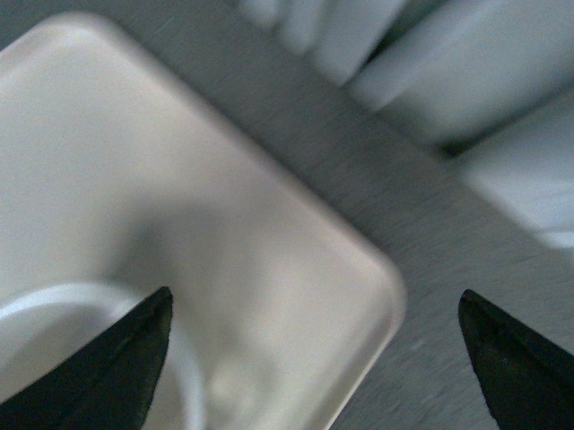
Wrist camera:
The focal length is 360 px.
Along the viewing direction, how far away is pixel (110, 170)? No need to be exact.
252mm
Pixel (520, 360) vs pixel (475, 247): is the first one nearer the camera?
yep
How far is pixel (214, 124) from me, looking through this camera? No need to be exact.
273mm
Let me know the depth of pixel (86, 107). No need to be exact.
267mm
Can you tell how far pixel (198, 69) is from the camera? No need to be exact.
272mm
